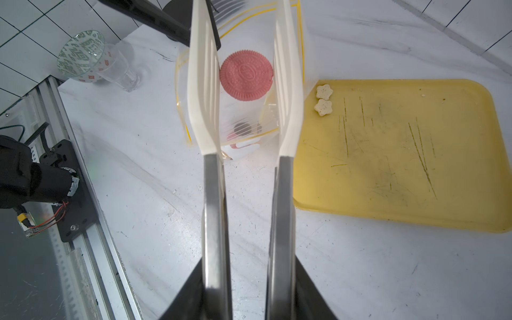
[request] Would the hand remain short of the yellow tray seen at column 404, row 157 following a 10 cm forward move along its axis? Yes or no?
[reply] Yes
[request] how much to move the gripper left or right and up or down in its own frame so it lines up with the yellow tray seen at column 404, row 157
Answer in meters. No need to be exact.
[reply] It's 0.25 m to the right and 0.04 m down in the gripper's frame.
